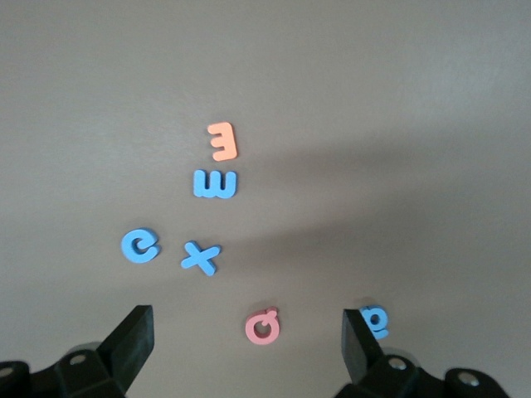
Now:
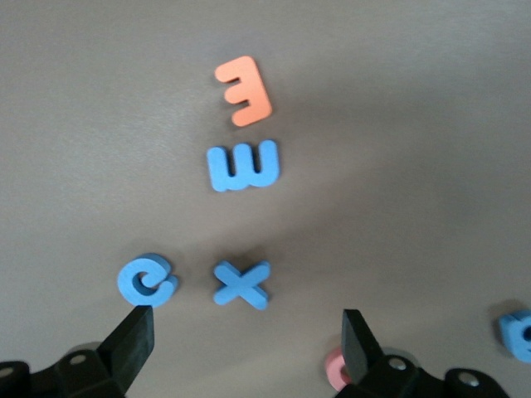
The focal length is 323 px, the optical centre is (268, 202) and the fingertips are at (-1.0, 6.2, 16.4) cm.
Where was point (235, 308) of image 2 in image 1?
[192, 272]
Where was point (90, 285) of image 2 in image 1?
[102, 242]
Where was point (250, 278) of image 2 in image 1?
[207, 254]
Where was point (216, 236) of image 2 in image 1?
[190, 224]
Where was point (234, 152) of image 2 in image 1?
[210, 174]
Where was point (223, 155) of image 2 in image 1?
[203, 175]
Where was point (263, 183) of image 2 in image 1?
[224, 196]
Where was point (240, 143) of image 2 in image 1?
[215, 170]
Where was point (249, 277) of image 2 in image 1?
[206, 253]
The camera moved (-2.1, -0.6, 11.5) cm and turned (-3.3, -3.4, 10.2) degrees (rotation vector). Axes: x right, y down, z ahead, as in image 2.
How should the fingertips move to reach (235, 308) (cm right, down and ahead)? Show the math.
In image 1: (192, 272)
Lens distortion: small
With the camera's turn undone = (192, 272) rotated by (3.3, 3.4, -10.2) degrees = (224, 263)
Parallax in y = 263 - 308 = -45 px
Pixels from centre = 263 - 202 = 61 px
Depth = (focal length · move down - pixels from centre · move ahead) / parallax = (323 · (-0.6) - 61 · 11.5) / (-45) = (-193.8 - 701.5) / (-45) = -895.3 / (-45) = 19.9 cm
Right of the camera = (x - centre x) · depth / focal length = (235 - 268) · 19.9 / 323 = -2.0 cm
Down from the camera = (y - centre y) · depth / focal length = (308 - 202) · 19.9 / 323 = 6.5 cm
From the fingertips = (right, down, depth) - fingertips = (-2.0, 6.5, 19.9) - (-1.0, 6.2, 16.4) = (-1.0, 0.3, 3.5) cm
Between the fingers? no
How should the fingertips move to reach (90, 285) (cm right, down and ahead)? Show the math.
In image 1: (102, 242)
Lens distortion: small
With the camera's turn undone = (102, 242) rotated by (3.3, 3.4, -10.2) degrees = (134, 249)
Parallax in x = 134 - 90 = 44 px
Pixels from centre = 134 - 268 = -134 px
Depth = (focal length · move right - pixels from centre · move ahead) / parallax = (323 · (-2.1) - (-134) · 11.5) / 44 = (-678.3 - (-1541)) / 44 = 862.7 / 44 = 19.6 cm
Right of the camera = (x - centre x) · depth / focal length = (90 - 268) · 19.6 / 323 = -10.8 cm
Down from the camera = (y - centre y) · depth / focal length = (285 - 202) · 19.6 / 323 = 5.0 cm
From the fingertips = (right, down, depth) - fingertips = (-10.8, 5.0, 19.6) - (-1.0, 6.2, 16.4) = (-9.8, -1.2, 3.2) cm
Between the fingers? no
